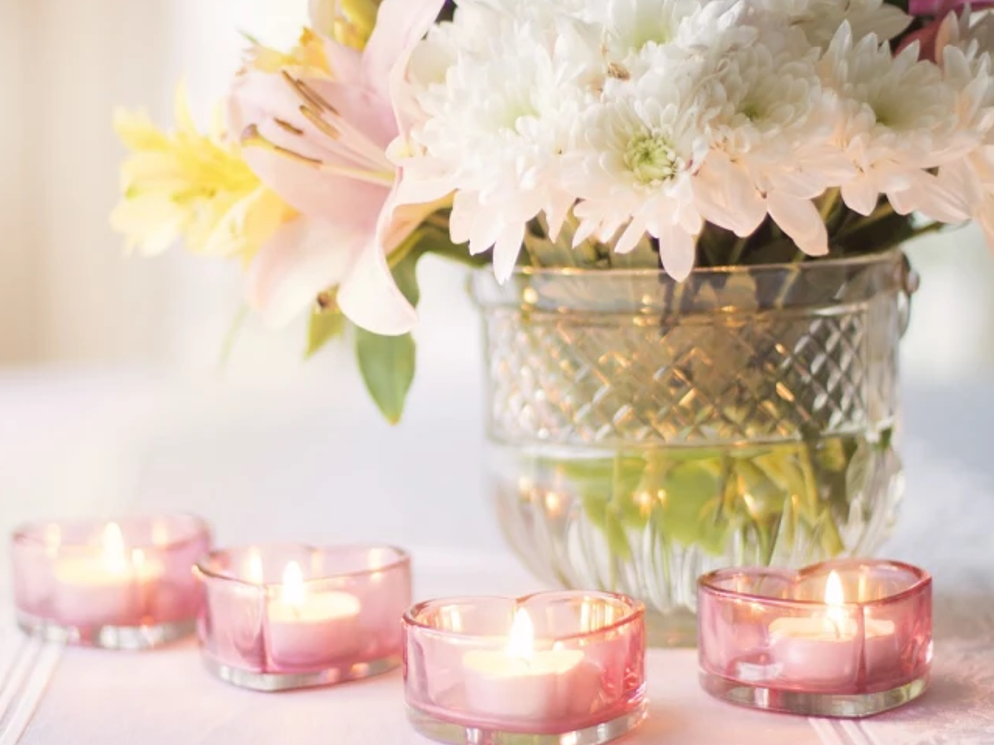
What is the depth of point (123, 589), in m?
0.945
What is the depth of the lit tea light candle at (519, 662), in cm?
79.8
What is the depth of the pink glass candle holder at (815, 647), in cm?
82.8
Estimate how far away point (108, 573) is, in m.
0.942
